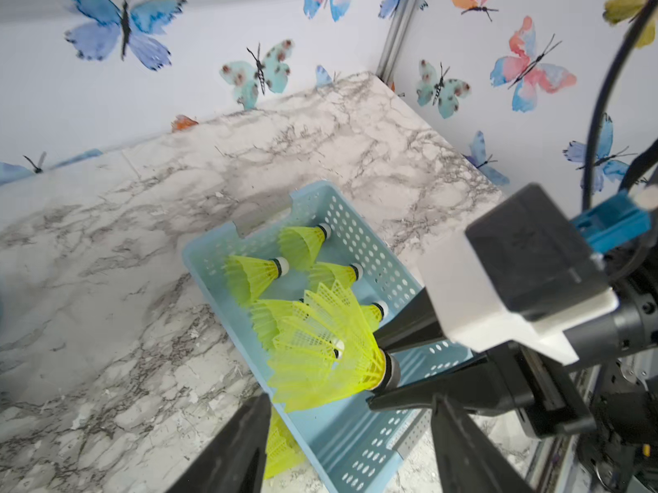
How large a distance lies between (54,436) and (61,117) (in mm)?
350

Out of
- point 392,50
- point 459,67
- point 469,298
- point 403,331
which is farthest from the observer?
point 392,50

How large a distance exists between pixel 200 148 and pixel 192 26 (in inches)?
6.25

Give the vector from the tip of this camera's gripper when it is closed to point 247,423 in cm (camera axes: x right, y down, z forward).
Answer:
(-3.0, -0.5, -1.4)

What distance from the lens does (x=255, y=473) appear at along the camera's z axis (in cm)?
8.2

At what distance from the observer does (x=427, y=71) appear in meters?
0.685

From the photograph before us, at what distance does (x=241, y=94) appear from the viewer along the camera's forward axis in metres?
0.530

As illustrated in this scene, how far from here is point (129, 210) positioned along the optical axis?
41.0cm

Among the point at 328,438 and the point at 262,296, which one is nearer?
the point at 328,438

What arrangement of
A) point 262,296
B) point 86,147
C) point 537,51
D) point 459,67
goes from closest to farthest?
point 262,296 < point 86,147 < point 537,51 < point 459,67

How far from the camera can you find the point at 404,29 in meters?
0.669

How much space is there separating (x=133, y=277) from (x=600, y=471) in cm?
66.1

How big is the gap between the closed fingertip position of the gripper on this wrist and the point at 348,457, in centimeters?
27.8

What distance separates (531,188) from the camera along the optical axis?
8.4 cm

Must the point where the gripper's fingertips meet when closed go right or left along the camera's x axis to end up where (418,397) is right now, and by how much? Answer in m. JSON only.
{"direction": "right", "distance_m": 0.043}

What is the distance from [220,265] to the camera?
13.72 inches

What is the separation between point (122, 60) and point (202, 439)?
1.463 feet

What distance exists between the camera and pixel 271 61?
52.6cm

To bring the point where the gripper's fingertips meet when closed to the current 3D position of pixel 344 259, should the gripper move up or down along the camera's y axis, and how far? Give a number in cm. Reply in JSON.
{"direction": "up", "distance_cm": 3.2}

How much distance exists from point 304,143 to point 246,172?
13.1cm

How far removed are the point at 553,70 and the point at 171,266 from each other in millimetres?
729

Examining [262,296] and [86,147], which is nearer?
[262,296]

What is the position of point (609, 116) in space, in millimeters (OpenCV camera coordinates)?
(508, -220, 469)

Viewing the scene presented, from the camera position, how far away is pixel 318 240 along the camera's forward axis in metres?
0.408

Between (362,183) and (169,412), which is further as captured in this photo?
(362,183)

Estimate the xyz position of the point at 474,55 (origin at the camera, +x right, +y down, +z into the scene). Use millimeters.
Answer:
(320, -391, 590)

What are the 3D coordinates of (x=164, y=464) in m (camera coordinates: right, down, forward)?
(-0.163, 0.204, 0.284)
